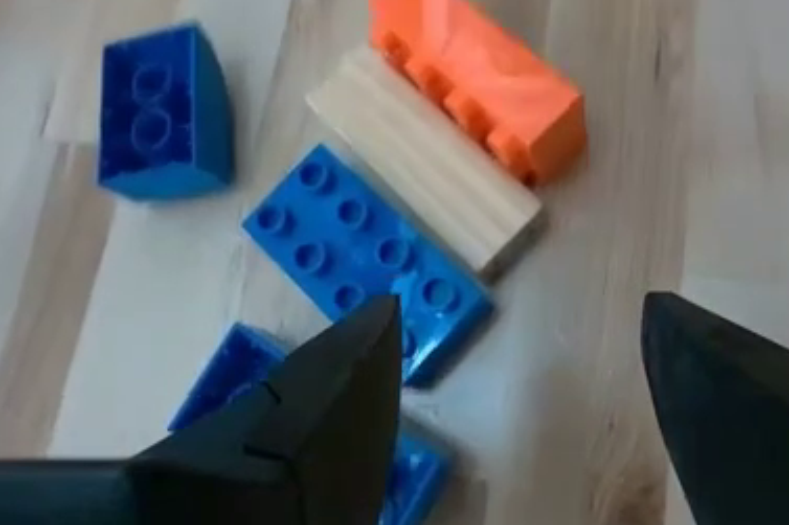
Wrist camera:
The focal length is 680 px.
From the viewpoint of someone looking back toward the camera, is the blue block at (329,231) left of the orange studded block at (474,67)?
no
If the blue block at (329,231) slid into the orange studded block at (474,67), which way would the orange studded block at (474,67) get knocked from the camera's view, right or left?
right
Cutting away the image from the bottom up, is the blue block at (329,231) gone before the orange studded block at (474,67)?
yes
